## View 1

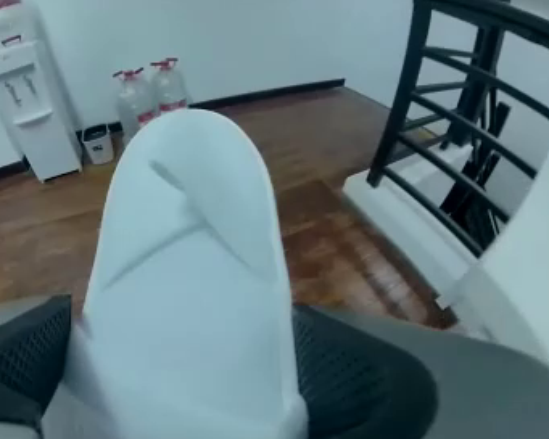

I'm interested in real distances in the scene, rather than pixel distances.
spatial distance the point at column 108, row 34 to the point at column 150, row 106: 24.6 inches
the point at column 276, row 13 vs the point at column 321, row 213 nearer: the point at column 321, row 213
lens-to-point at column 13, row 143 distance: 38.1 inches
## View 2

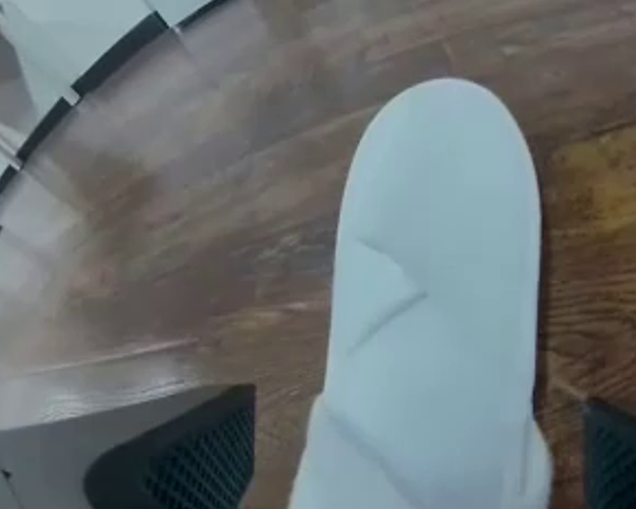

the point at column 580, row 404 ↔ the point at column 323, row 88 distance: 13.3 inches
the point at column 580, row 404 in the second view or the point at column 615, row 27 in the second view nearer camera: the point at column 580, row 404 in the second view
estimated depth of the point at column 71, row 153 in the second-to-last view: 45.3 inches
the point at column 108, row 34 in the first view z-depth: 43.2 inches
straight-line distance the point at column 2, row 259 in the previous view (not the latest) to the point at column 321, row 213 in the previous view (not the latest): 65.9 inches
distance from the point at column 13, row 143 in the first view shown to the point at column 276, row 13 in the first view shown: 92.8 inches
